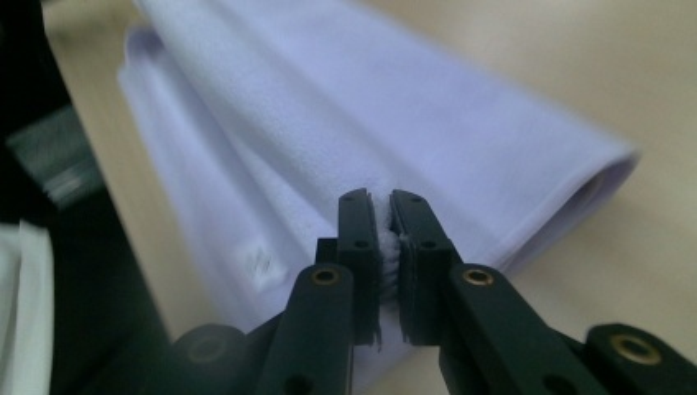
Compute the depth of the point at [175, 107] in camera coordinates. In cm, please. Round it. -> 27 cm
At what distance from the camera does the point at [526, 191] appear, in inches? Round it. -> 6 in
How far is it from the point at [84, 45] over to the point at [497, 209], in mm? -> 477 mm
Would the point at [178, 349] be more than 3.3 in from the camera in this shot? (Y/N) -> N
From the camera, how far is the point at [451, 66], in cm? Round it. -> 22 cm
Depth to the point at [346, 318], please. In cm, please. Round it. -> 6 cm
